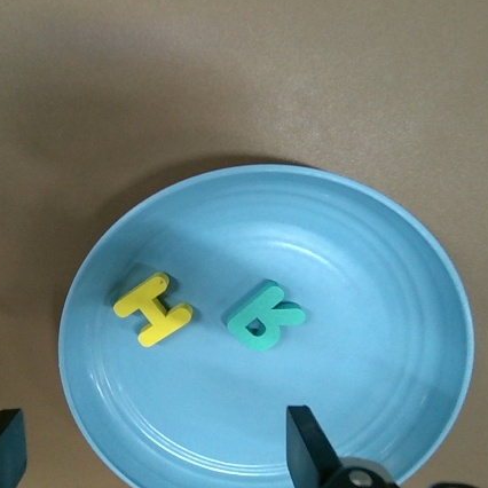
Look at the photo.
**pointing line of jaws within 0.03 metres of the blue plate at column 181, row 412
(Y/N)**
N

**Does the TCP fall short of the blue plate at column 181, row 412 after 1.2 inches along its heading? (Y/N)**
Y

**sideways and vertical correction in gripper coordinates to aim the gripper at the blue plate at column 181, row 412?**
right by 0.009 metres, then down by 0.039 metres

